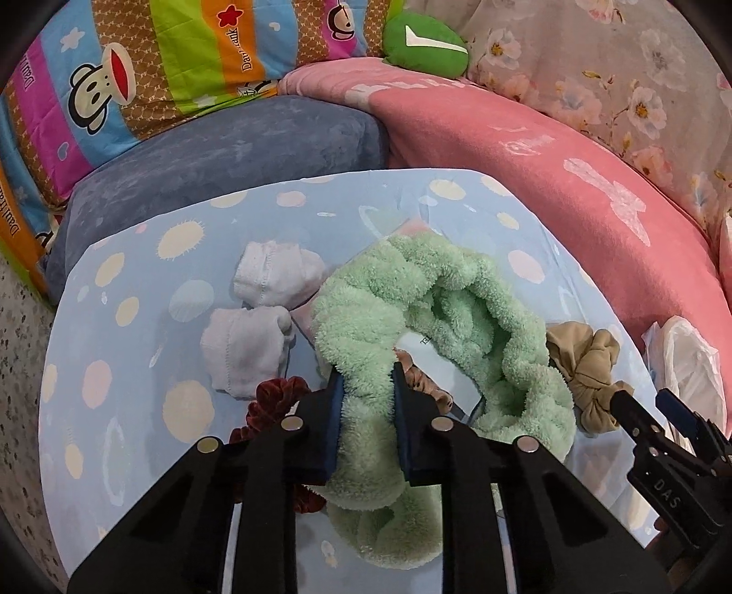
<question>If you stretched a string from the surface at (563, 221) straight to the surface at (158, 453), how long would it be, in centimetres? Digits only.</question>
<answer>56.5</answer>
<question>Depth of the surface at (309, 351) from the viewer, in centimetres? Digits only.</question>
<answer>19.5</answer>
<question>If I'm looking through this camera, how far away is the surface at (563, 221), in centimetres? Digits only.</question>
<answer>35.9</answer>
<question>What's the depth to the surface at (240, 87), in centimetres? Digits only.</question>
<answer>58.3</answer>
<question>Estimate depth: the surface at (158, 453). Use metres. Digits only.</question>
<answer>0.136</answer>
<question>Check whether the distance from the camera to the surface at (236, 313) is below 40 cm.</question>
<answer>Yes.</answer>
